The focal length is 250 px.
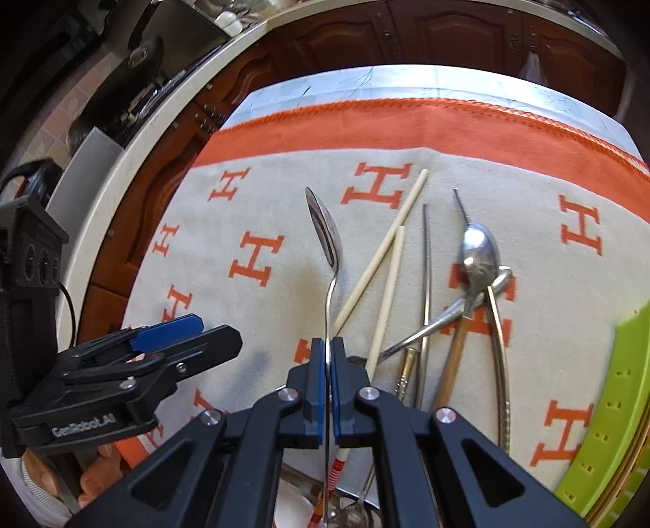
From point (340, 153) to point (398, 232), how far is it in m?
0.100

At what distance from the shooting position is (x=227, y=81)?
40.9 cm

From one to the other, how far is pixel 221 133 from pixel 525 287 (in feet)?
1.389

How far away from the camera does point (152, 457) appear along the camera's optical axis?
0.133 ft

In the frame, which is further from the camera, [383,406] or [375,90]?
[375,90]

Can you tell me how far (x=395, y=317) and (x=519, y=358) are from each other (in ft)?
0.274

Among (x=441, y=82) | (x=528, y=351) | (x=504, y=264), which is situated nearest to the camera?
(x=528, y=351)

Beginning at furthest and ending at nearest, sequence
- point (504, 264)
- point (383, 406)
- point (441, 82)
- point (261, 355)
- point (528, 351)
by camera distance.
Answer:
point (441, 82) > point (261, 355) > point (504, 264) > point (528, 351) > point (383, 406)

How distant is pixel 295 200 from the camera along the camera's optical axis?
203 millimetres

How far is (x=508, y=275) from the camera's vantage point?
123 millimetres

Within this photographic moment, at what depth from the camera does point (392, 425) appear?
0.061 meters

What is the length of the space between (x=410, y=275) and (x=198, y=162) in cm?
34.5

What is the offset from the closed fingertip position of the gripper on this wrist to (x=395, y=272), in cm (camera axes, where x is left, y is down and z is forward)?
(-4.2, -4.1, 2.2)

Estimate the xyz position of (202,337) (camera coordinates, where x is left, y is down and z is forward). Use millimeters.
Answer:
(61, 29, 110)

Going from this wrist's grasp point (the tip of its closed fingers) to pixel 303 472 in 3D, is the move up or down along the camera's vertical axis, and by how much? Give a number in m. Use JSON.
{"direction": "down", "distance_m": 0.093}

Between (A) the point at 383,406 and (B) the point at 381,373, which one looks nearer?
(A) the point at 383,406

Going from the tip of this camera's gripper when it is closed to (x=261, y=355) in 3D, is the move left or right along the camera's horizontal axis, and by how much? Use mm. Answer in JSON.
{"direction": "left", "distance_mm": 48}

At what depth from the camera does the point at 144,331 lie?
0.139 meters

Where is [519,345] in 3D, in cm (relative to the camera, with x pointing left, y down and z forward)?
(-11.3, 3.9, 10.9)

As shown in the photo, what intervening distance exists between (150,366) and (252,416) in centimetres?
5.4

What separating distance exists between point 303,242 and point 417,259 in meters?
0.084

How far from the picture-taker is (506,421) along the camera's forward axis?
9.5cm

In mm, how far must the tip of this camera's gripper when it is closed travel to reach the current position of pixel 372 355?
29

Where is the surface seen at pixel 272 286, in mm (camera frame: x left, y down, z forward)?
(40, 6, 183)

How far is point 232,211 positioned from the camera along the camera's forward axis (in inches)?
9.13

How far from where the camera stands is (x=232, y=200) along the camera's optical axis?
9.39 inches
